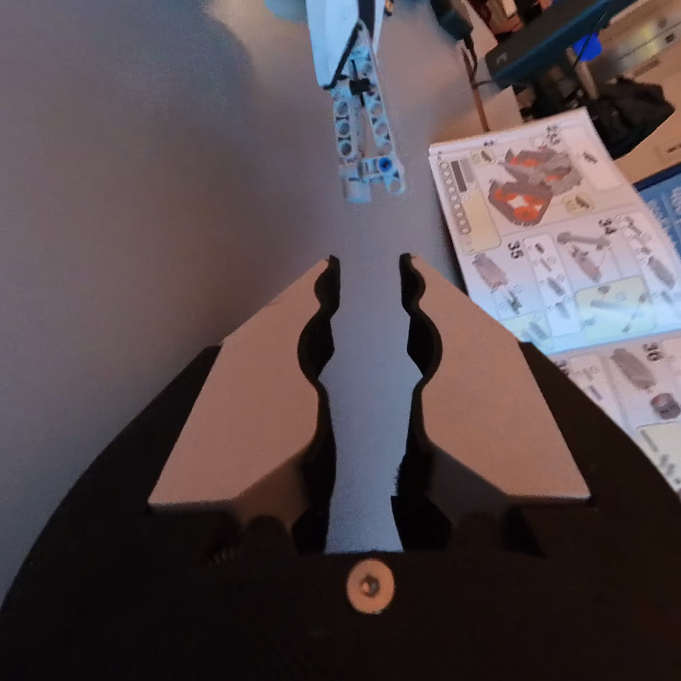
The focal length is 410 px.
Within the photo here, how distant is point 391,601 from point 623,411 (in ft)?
0.798

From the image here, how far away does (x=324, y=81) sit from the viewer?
0.152 m

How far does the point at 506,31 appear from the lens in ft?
8.452

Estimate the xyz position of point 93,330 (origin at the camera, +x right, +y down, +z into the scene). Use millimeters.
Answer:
(-68, -4, 124)

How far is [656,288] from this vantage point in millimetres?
230

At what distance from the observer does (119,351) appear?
12.7 centimetres

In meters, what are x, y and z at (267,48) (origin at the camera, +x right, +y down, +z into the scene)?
(-0.038, -0.155, 0.206)

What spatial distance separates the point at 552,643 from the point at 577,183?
0.299 m

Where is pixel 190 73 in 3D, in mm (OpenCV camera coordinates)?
(-62, -112, 168)

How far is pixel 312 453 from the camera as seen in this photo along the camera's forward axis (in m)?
0.074

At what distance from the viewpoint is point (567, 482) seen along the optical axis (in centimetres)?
6.5

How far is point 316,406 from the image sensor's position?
0.082 metres

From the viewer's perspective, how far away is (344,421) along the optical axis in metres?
0.179

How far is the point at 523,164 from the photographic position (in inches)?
11.30
